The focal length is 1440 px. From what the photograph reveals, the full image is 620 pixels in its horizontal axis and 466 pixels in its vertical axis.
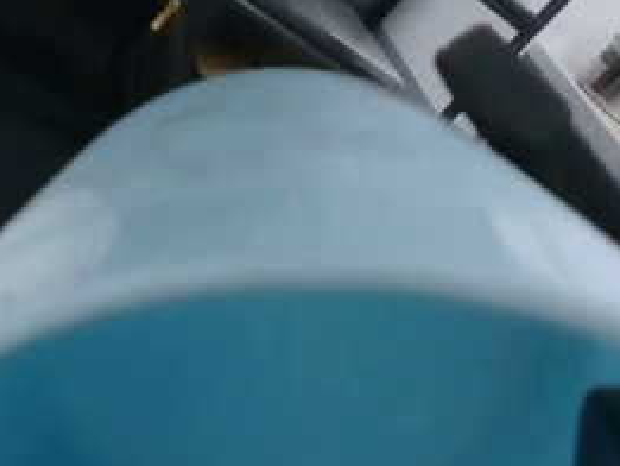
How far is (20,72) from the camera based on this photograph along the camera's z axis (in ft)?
6.239

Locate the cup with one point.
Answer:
[222, 326]

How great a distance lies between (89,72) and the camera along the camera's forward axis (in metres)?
1.891

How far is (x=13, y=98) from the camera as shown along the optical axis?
1.933 meters

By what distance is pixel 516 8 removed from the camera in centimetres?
275.4

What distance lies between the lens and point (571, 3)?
3.040 meters

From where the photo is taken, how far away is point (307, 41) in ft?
8.316

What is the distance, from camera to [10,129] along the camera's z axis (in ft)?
6.439

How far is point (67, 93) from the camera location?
1.913 meters
